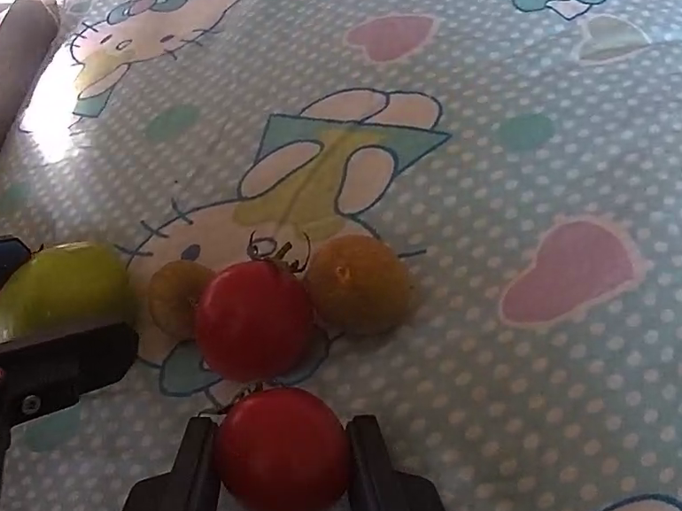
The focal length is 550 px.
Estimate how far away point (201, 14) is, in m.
0.239
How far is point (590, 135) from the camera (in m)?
0.138
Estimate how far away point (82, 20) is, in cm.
28.2
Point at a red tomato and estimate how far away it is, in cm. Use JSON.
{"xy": [282, 453], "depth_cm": 10.2}
